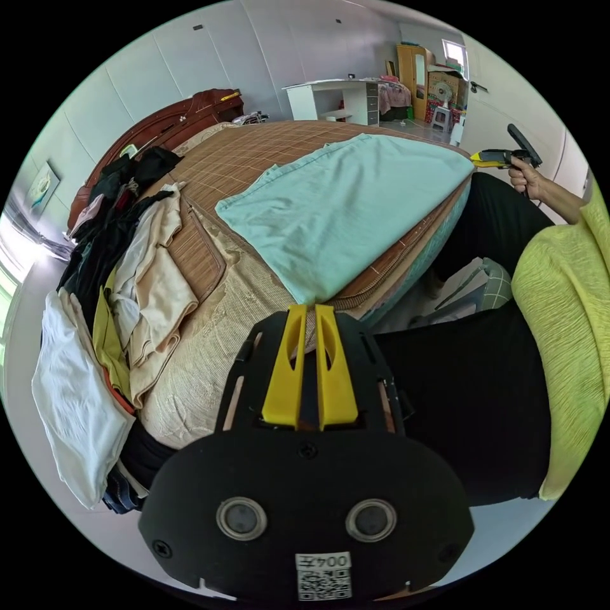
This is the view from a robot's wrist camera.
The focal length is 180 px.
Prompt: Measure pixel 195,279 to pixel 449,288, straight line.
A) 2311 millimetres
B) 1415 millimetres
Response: B

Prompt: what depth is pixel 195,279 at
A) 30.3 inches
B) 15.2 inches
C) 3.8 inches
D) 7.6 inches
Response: B

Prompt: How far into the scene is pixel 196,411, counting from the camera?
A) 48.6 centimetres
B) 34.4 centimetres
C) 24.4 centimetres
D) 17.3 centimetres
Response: C

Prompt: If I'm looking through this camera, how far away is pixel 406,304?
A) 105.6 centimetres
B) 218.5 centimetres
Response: A

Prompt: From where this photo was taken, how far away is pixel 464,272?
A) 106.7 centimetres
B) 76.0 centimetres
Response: A

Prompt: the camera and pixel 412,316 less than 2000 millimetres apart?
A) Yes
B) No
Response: A

